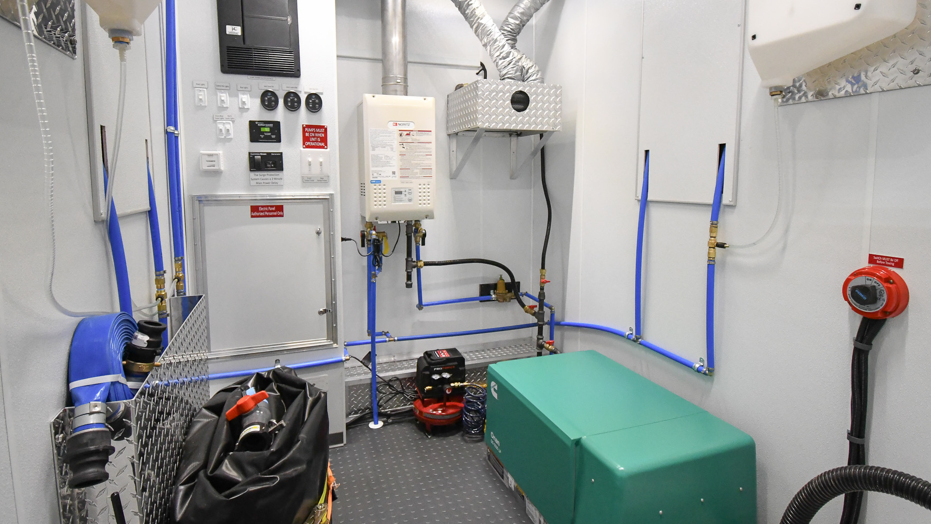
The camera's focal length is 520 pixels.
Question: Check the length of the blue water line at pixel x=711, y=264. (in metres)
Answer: 0.71

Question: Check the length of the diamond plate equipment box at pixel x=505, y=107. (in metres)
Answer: 0.50

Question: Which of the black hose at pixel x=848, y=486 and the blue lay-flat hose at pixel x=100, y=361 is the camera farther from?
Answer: black hose

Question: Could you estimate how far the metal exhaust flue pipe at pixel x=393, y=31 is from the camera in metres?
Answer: 2.38

